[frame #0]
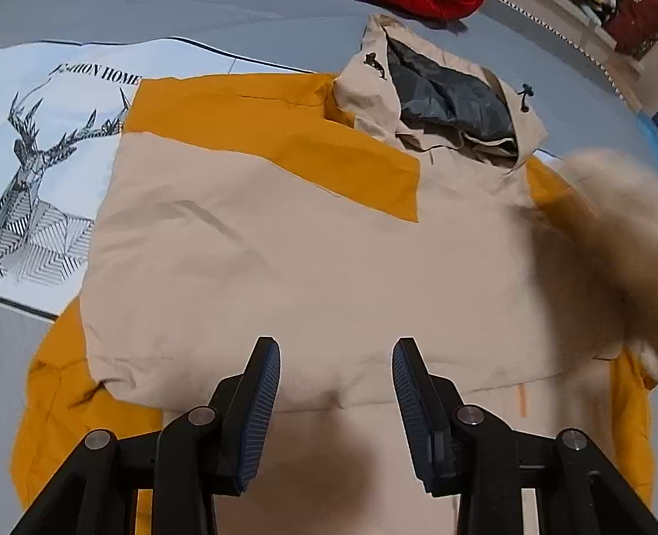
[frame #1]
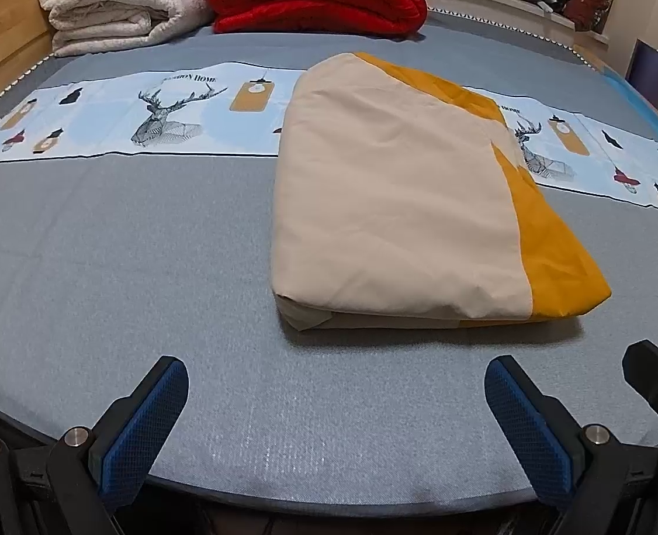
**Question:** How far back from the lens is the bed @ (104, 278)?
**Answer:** I'd estimate 32.3 cm.

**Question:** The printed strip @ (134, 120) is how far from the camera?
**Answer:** The depth is 51.1 cm.

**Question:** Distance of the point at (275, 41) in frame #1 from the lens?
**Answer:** Roughly 75.1 cm from the viewpoint.

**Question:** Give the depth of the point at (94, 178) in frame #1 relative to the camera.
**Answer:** It's roughly 41.7 cm from the lens.

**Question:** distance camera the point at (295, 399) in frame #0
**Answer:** It's about 21.3 cm away.

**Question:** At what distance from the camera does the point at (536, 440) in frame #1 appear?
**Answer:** 7.5 cm.

